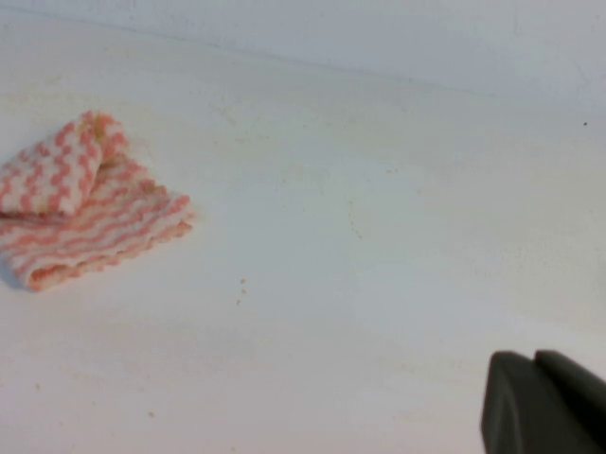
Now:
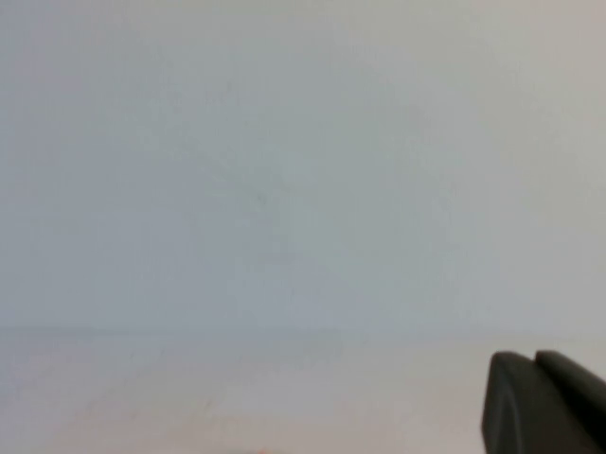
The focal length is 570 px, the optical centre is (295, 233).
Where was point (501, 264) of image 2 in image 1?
out of view
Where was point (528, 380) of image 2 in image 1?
on the gripper
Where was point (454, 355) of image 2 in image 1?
[360, 77]
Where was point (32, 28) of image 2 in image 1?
out of view
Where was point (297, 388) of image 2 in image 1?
[171, 72]
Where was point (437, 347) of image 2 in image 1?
[343, 69]
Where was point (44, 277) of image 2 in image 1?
out of view
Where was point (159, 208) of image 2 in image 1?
out of view
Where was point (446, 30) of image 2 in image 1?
out of view
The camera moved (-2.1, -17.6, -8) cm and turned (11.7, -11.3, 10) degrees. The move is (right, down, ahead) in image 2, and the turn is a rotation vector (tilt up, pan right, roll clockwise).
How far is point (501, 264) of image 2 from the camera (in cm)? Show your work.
Same point in image 1: out of view, so can't triangulate
Depth by eye ≈ 59.2 cm
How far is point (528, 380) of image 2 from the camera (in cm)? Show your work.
Same point in image 1: it moves with the camera, so can't triangulate
Depth by eye ≈ 9.8 cm
